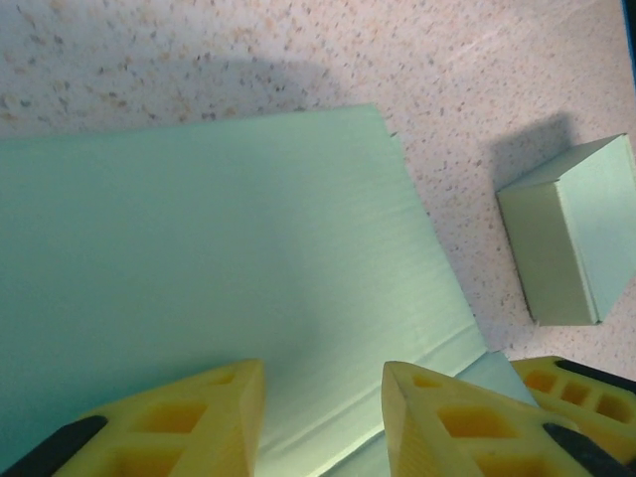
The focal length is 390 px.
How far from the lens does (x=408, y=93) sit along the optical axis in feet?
0.745

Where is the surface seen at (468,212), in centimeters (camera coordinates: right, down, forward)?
(9.8, -1.7, 25.1)

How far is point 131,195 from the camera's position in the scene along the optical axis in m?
0.092

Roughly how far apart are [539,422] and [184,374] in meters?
0.072

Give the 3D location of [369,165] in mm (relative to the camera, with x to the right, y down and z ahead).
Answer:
(18, -26, 137)

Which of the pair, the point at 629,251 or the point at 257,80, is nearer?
the point at 257,80

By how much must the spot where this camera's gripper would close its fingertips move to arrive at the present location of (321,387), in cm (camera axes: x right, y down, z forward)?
(0.0, 0.6, 1.0)

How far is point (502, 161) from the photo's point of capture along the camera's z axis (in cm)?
28.3

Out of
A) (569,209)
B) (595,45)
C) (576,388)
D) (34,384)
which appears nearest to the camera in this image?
(34,384)

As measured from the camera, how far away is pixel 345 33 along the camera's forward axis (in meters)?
0.201

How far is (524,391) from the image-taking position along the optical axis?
135 mm

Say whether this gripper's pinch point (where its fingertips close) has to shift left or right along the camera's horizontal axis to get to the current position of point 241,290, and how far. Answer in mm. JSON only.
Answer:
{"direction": "left", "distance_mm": 21}

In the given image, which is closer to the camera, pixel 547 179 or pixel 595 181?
pixel 547 179

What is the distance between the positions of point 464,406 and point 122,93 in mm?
142

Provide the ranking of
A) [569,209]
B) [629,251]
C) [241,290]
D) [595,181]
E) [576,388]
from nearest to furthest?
[241,290]
[576,388]
[569,209]
[595,181]
[629,251]

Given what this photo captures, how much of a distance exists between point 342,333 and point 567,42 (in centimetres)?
42.3

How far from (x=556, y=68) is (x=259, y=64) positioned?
0.320m

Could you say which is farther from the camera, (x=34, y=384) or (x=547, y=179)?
(x=547, y=179)

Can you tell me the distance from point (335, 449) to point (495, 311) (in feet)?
0.642

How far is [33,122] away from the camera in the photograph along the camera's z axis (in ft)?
0.391

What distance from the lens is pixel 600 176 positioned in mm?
283

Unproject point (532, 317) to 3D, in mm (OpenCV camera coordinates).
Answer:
(160, 59, 287)

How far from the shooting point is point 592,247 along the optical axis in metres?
0.262

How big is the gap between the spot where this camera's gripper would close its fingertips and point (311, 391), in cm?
1.1

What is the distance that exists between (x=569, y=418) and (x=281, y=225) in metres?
0.125

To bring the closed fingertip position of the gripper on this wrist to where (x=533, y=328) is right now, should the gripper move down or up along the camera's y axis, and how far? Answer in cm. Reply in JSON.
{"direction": "down", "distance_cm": 3.3}

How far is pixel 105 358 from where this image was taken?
81 millimetres
